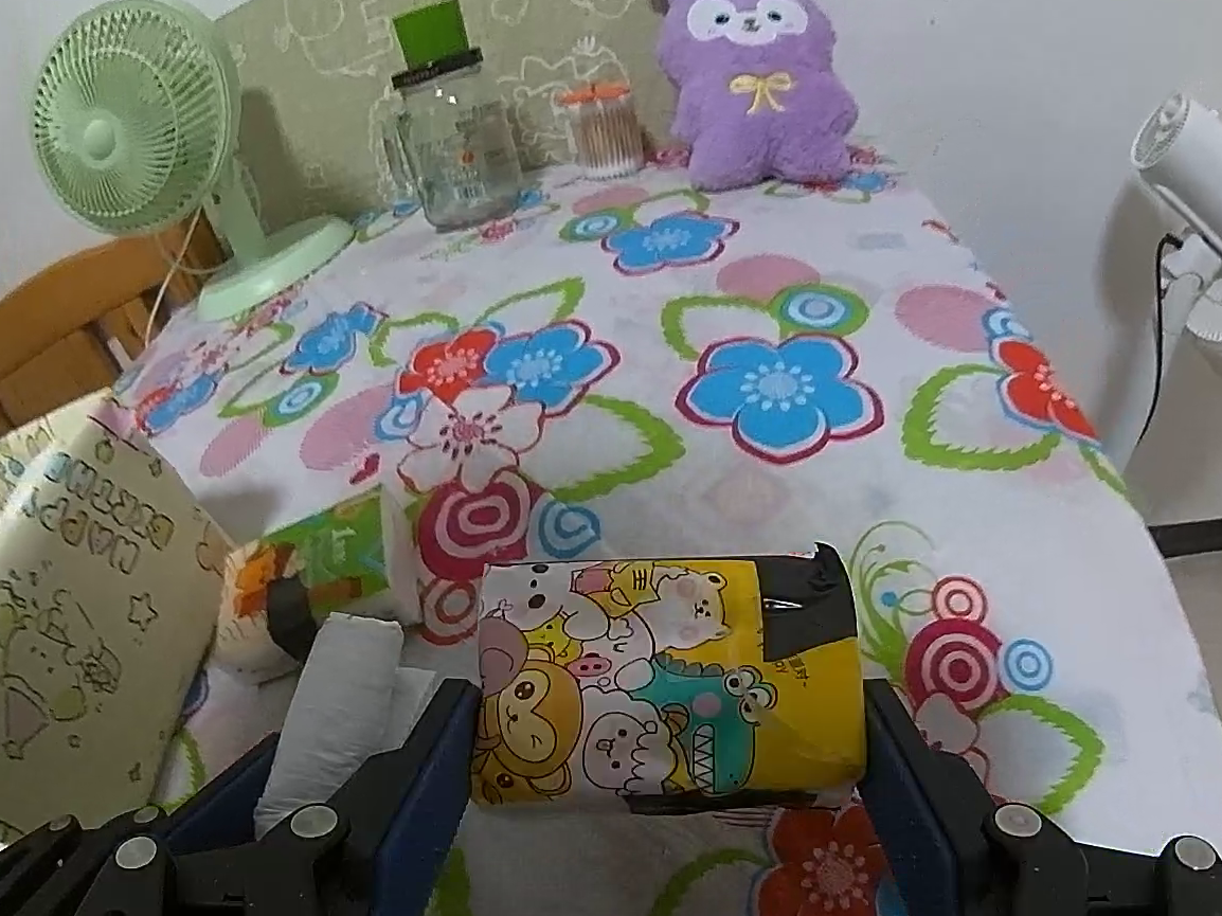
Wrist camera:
From the viewpoint of this photo, the cartoon pack is 11.1 cm away.
Taking its longest dimension, the cartoon pack measures about 6.8 cm.
